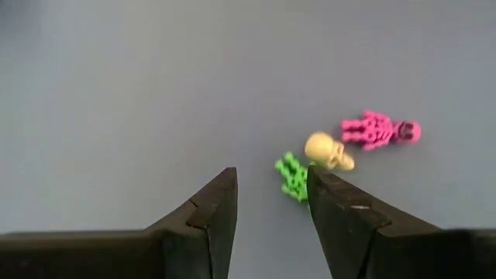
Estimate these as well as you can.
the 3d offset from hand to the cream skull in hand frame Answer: Right by 29 mm; up by 8 mm; forward by 16 mm
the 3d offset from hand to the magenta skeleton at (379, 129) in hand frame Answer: Right by 57 mm; up by 17 mm; forward by 24 mm
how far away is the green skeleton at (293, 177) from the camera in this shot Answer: 132 mm
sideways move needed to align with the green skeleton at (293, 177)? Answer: Right by 15 mm
